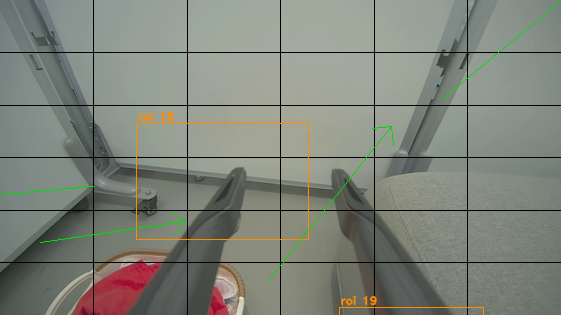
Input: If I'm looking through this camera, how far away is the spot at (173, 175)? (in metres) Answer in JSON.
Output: {"estimate_m": 0.832}
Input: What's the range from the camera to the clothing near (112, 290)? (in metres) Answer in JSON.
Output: {"estimate_m": 0.352}
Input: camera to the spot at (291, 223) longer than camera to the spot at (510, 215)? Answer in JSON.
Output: {"estimate": true}
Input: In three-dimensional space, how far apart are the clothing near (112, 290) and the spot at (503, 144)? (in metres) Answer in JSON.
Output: {"estimate_m": 0.940}
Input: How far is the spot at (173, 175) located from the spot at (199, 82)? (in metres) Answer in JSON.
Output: {"estimate_m": 0.433}
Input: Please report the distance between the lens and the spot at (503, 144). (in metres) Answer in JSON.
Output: {"estimate_m": 0.548}
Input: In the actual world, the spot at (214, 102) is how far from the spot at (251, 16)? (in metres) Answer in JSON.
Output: {"estimate_m": 0.234}
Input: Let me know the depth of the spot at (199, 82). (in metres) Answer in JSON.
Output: {"estimate_m": 0.561}
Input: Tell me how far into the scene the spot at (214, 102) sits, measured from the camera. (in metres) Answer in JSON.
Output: {"estimate_m": 0.587}
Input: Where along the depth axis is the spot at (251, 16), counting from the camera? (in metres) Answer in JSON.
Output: {"estimate_m": 0.461}
